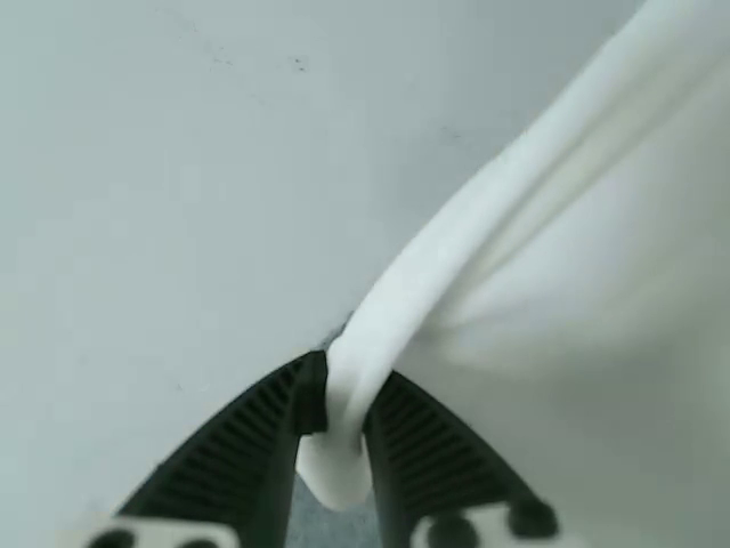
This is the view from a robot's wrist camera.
Q: Is the spot at (446, 498) farther from the camera than the spot at (243, 126)? Write 1 for yes and 0 for no.
A: 0
Q: Give me the range from the camera to the spot at (257, 420). Tell me briefly.
A: Somewhere near 10.5 centimeters.
Q: distance from camera to the spot at (456, 453)? Tell me briefly.
A: Around 9.5 centimeters.
Q: What's the camera depth reading for the spot at (454, 461)? Tell me briefly.
A: Looks like 9.4 centimeters.
